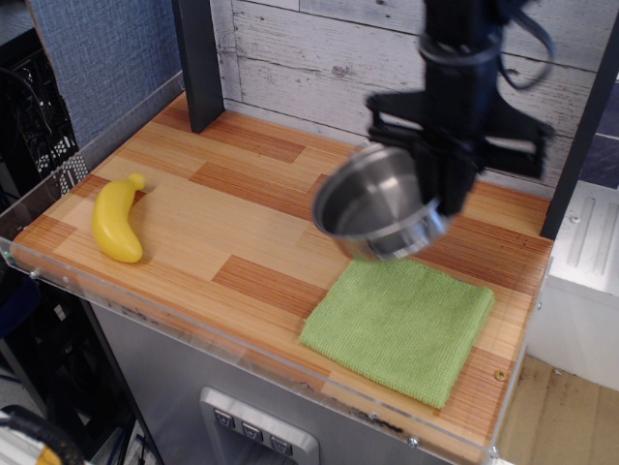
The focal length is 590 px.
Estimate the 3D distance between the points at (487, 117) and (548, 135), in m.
0.03
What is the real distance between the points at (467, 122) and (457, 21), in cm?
5.7
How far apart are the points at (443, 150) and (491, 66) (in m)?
0.05
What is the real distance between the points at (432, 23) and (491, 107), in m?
0.07
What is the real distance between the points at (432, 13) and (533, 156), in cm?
9.5
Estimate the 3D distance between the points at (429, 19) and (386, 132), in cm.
8.1
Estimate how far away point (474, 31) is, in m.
0.27
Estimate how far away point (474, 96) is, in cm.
29.4
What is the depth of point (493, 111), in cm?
31.8
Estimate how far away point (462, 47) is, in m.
0.28
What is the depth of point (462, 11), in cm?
26.3
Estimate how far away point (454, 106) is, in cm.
30.3
